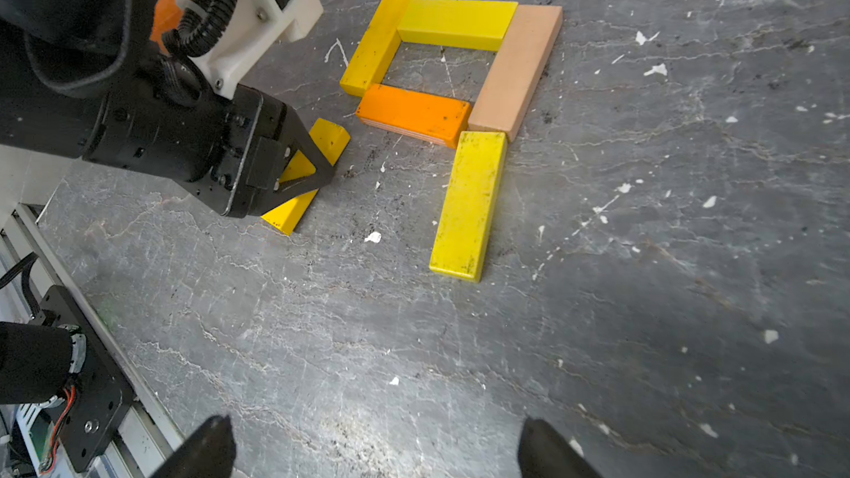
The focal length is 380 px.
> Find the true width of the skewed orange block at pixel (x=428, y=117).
1.3 inches
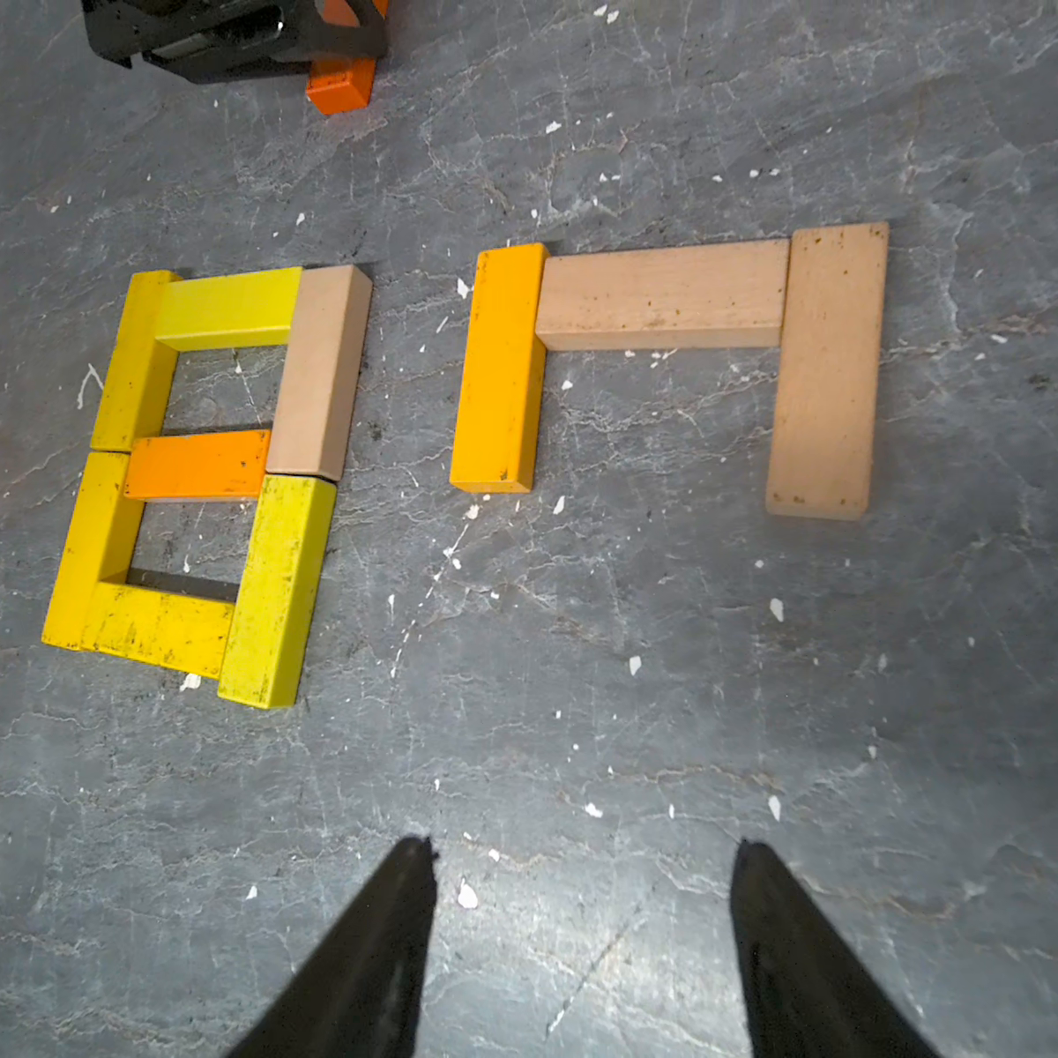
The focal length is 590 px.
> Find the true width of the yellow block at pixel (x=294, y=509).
1.2 inches
